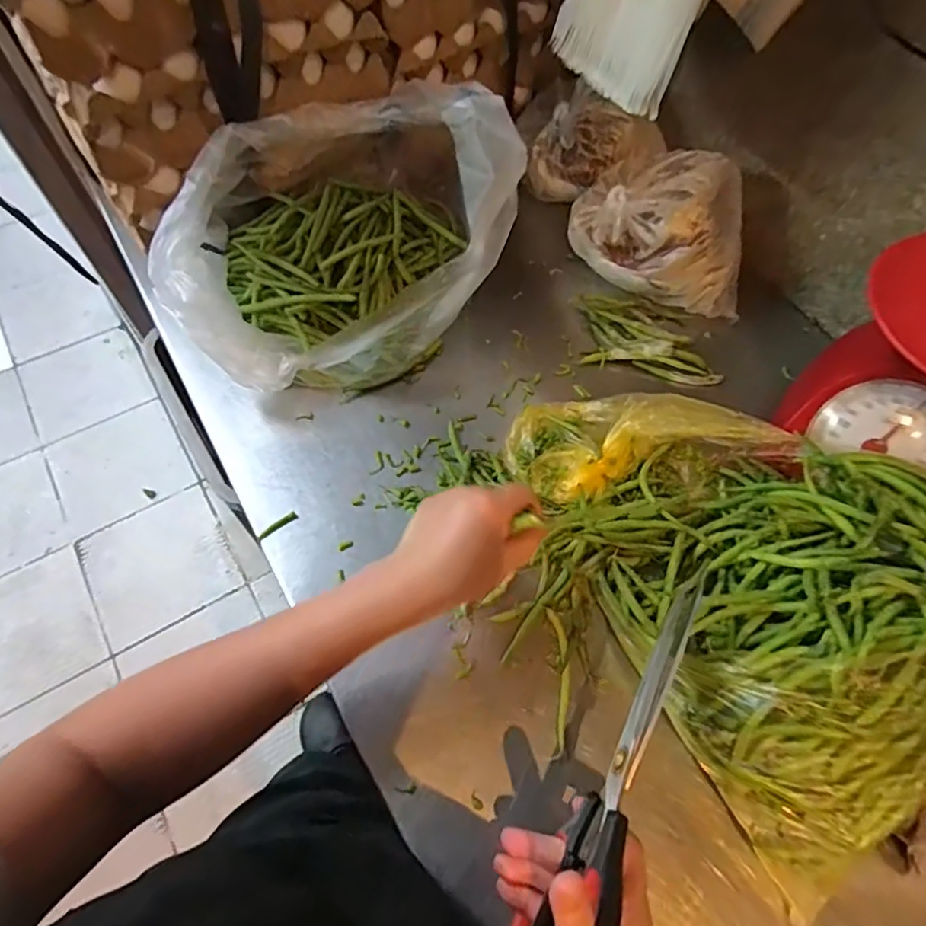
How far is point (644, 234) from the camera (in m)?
0.53
